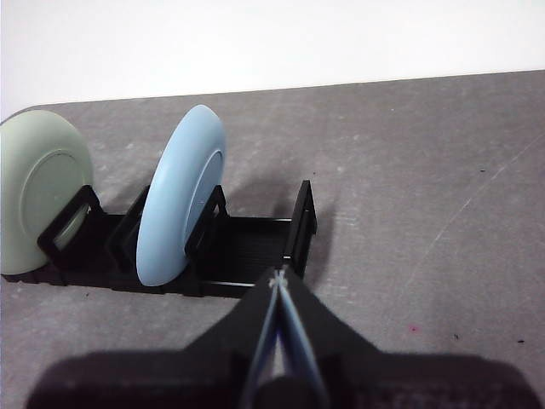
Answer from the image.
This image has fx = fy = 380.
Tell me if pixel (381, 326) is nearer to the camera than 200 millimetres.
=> no
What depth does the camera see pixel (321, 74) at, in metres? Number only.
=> 0.775
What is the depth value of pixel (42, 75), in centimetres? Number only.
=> 90.4
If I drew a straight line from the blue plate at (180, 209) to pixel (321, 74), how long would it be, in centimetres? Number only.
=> 53.9
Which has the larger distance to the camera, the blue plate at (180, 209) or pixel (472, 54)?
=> pixel (472, 54)
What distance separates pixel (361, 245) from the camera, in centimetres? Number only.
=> 45.5
